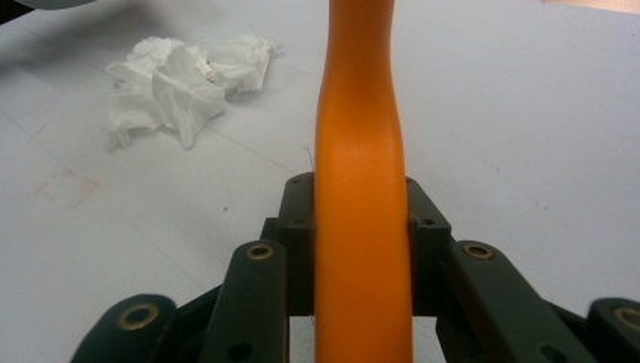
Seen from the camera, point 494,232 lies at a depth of 7.2 inches.
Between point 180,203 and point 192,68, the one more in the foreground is point 180,203.
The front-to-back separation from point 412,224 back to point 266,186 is 5.7 inches.
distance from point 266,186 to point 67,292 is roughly 5.2 inches
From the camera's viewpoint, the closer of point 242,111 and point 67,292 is point 67,292.
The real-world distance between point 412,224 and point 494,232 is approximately 5.1 inches.
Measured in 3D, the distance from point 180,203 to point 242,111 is 3.7 inches.
